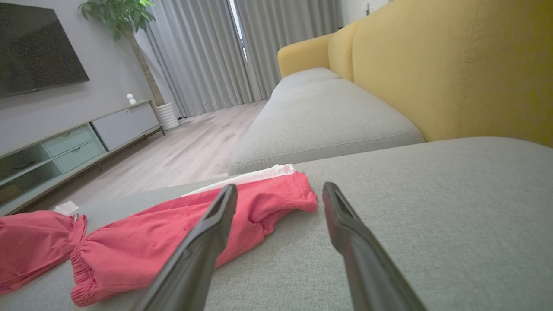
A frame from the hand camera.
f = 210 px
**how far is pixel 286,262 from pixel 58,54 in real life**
3.056 meters

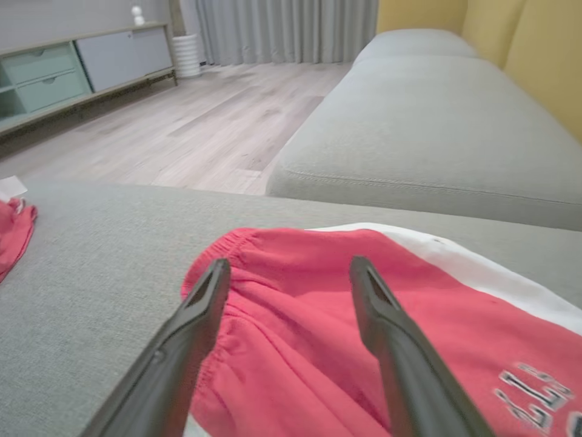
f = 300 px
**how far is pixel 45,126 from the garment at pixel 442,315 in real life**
2.748 meters

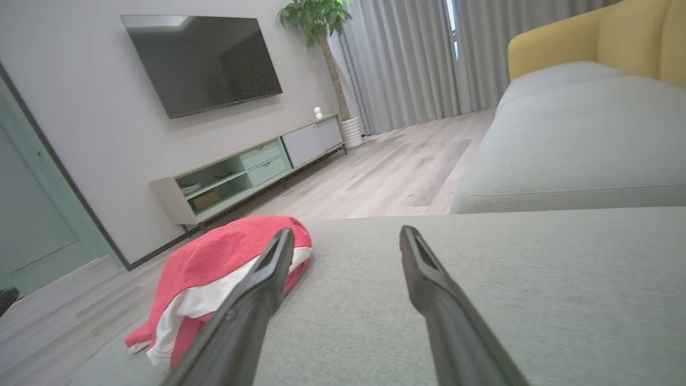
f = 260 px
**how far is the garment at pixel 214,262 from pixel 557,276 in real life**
0.378 meters

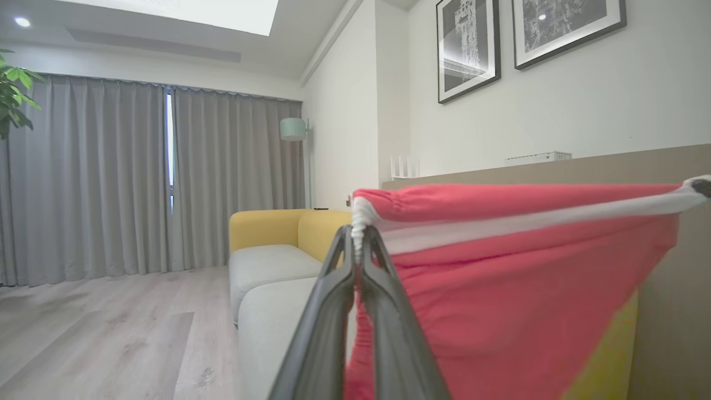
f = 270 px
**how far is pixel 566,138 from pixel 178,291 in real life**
2.816 meters

